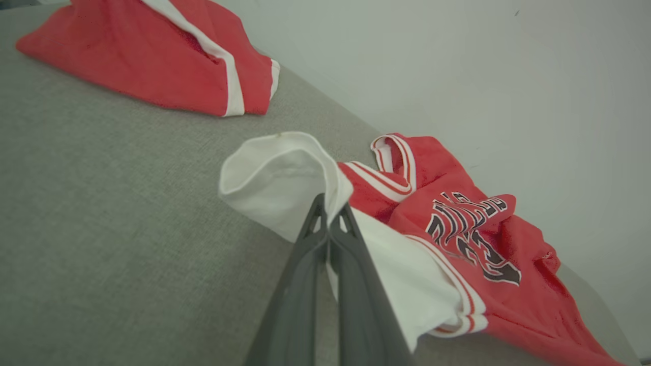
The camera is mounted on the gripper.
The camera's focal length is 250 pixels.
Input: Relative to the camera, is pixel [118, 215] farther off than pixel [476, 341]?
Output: No
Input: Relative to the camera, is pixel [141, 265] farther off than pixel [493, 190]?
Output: No
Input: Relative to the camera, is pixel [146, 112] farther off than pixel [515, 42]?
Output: No
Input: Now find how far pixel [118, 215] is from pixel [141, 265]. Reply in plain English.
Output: Roughly 3.0 cm in a straight line.
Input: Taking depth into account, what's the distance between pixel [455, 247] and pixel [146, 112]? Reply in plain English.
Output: ~26.2 cm
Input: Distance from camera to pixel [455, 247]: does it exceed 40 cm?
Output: No
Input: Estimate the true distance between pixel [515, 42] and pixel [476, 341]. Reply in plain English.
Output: I get 43.6 cm.
